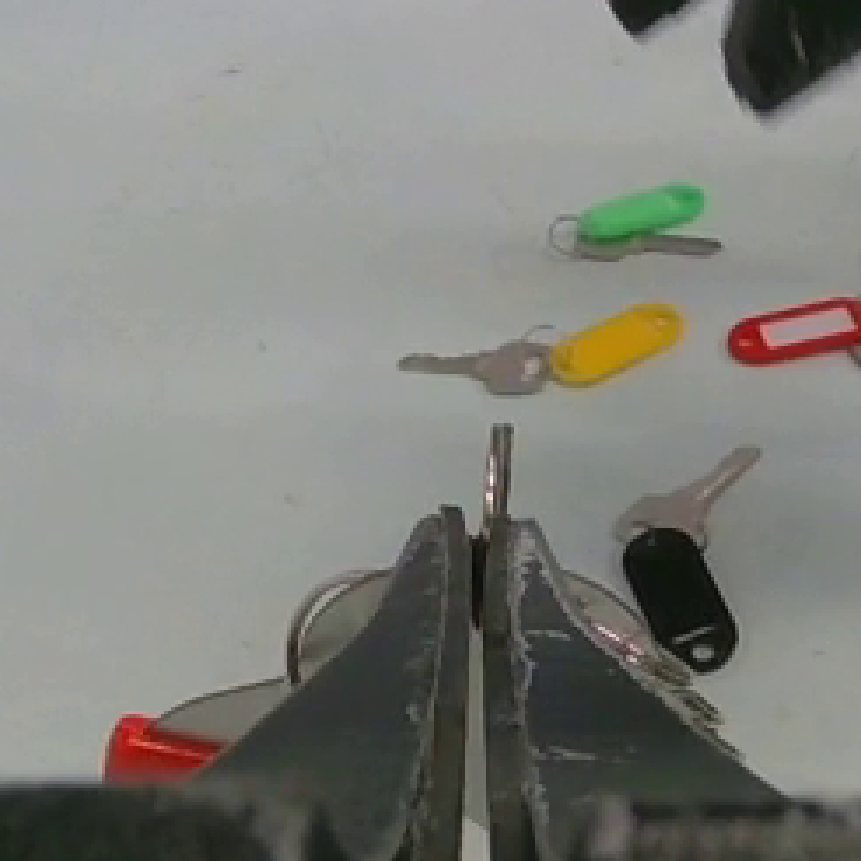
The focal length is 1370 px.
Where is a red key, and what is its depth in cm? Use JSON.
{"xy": [834, 323], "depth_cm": 45.2}
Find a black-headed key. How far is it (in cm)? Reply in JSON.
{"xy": [663, 530], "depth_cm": 39.8}
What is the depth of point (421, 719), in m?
0.090
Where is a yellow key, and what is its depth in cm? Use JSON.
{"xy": [645, 330], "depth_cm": 46.5}
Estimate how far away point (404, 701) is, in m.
0.092
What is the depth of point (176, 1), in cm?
70.3
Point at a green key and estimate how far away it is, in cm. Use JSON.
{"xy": [663, 208], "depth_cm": 51.0}
